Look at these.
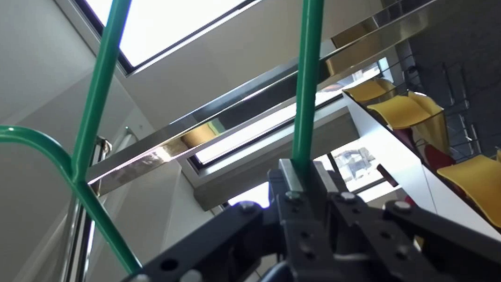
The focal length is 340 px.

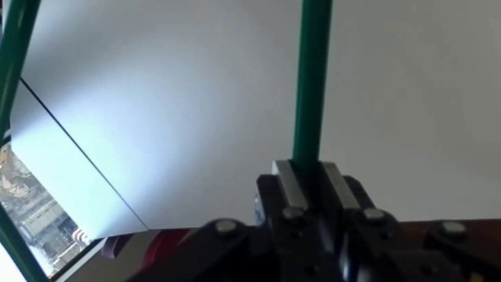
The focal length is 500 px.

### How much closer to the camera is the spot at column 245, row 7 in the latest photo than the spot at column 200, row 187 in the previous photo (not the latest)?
3.706 m

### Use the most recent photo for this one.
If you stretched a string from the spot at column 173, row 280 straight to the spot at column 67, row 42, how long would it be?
1.065 m

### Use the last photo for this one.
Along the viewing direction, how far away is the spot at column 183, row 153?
1.021 m

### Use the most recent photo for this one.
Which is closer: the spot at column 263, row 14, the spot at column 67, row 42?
the spot at column 263, row 14

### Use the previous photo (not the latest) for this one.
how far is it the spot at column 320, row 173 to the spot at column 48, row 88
2.575 m

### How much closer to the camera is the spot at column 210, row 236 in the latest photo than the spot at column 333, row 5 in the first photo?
3.694 m

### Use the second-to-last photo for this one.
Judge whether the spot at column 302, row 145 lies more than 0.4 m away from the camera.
nope

